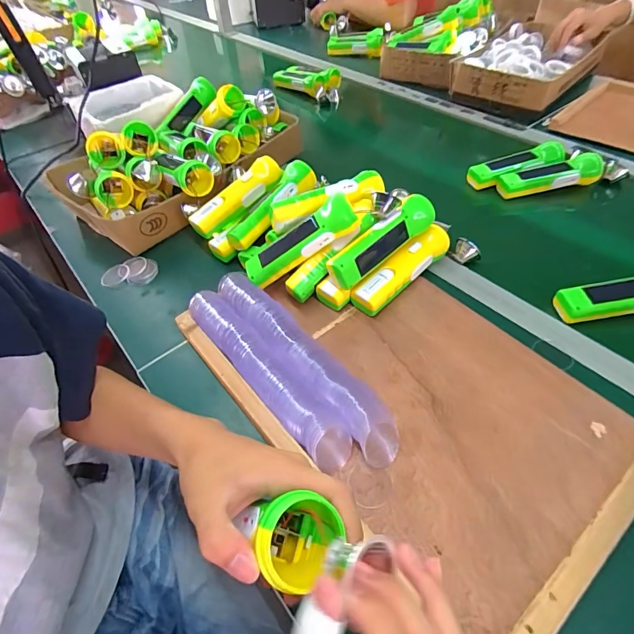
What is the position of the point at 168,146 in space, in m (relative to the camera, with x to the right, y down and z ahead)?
(-0.266, -0.305, 0.699)

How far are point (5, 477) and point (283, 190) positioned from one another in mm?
462

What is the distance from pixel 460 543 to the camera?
340 millimetres

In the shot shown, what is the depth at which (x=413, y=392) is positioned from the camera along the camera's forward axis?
17.17 inches

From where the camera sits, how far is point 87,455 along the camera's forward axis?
0.47 m

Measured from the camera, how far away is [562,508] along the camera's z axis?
0.35 metres

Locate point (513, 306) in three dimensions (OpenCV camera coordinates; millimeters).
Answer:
(254, -13, 506)

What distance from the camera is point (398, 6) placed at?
4.043 ft

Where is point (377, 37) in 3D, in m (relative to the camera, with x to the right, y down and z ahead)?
(0.171, -0.793, 1.109)

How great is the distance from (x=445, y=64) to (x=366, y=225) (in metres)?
0.67

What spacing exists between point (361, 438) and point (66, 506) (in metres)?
0.28

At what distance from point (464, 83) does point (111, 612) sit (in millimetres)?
1090

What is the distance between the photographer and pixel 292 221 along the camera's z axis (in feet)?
1.70

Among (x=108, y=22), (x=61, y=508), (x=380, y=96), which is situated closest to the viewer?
(x=61, y=508)

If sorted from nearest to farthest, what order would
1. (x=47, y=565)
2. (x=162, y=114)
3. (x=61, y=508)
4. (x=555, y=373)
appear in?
(x=47, y=565), (x=61, y=508), (x=555, y=373), (x=162, y=114)

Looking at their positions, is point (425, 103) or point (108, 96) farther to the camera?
point (425, 103)

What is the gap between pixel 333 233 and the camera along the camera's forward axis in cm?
48.9

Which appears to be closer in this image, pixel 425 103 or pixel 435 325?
pixel 435 325

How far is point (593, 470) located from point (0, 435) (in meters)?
0.49

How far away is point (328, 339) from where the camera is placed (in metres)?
0.50

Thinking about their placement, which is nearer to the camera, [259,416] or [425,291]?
[259,416]

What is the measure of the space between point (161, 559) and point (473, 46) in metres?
1.25

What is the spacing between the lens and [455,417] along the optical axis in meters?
0.41
